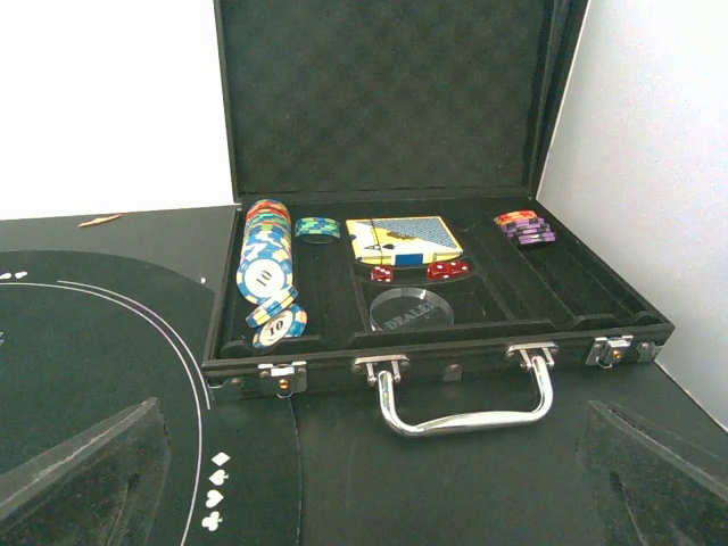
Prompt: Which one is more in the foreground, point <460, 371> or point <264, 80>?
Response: point <460, 371>

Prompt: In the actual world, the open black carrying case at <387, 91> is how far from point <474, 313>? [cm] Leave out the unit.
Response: 21.4

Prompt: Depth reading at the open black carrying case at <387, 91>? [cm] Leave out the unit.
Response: 39.5

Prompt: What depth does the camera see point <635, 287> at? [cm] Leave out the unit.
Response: 34.6

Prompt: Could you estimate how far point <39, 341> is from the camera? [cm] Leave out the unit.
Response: 30.3

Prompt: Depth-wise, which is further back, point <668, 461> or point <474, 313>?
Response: point <474, 313>

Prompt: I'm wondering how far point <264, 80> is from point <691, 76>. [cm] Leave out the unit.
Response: 31.2

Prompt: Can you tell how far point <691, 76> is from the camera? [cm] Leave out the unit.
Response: 28.7

